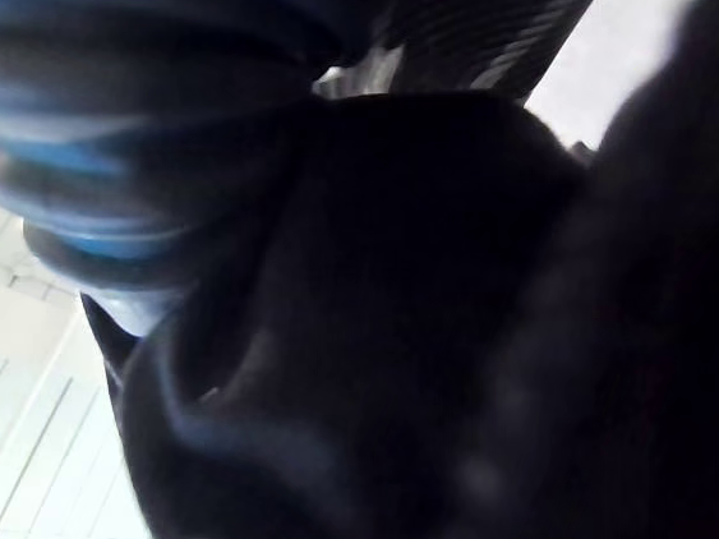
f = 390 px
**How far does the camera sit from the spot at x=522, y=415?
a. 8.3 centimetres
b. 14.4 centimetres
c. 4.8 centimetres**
c. 4.8 centimetres

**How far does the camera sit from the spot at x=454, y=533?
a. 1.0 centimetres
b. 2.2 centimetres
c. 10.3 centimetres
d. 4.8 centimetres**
d. 4.8 centimetres

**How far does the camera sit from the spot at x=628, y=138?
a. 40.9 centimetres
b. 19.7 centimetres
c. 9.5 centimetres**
c. 9.5 centimetres

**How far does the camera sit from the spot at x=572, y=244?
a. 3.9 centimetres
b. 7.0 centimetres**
b. 7.0 centimetres

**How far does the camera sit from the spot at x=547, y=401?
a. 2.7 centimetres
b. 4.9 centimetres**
b. 4.9 centimetres

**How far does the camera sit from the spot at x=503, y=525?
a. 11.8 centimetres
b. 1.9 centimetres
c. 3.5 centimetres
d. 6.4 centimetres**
d. 6.4 centimetres

